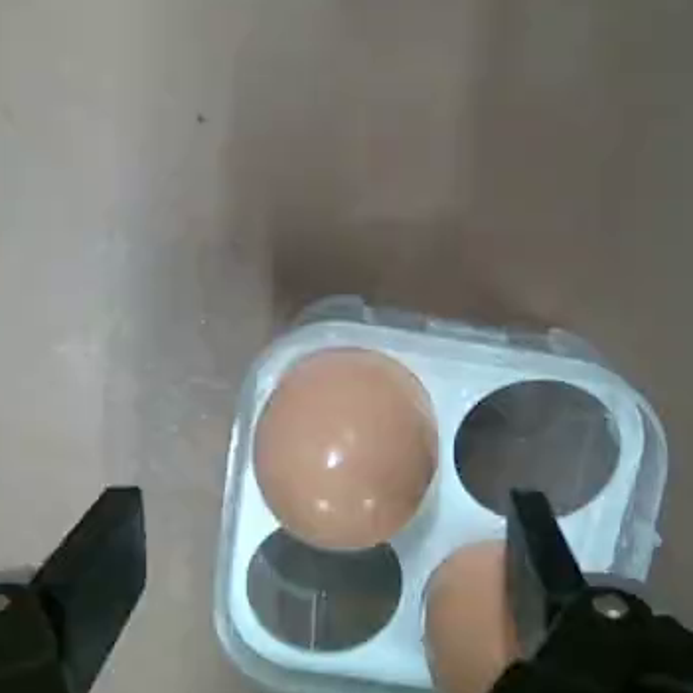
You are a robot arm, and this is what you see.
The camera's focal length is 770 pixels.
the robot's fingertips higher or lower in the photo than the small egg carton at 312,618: higher
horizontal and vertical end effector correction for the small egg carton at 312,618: left by 1 centimeter; down by 5 centimeters
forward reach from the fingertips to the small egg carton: 5 centimeters
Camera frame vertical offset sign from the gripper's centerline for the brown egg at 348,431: up
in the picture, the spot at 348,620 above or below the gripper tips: below
